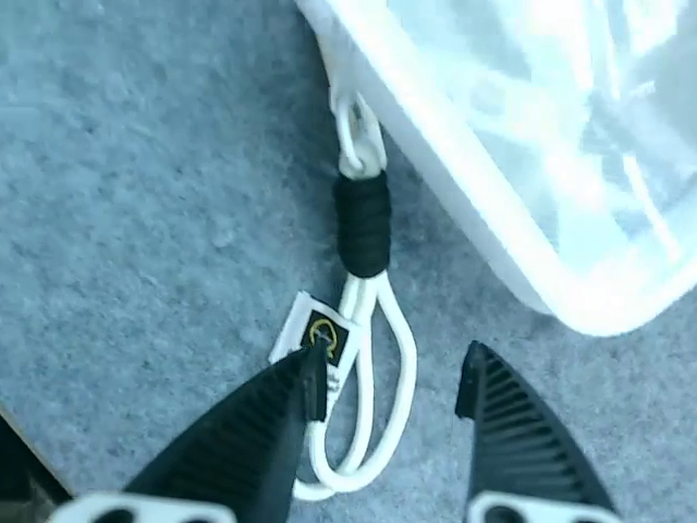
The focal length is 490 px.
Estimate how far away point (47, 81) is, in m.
0.15
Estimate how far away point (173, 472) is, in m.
0.08
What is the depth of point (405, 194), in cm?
16.8
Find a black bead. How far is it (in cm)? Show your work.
Location: (362, 223)
Edge pixels: (360, 180), (368, 277)
Size in the image = sqrt((368 - 360)^2 + (277 - 180)^2) = 97 px
Real size: about 3.1 cm
Depth = focal length * real size / size in the image = 490 * 3.1 / 97 = 15.7 cm
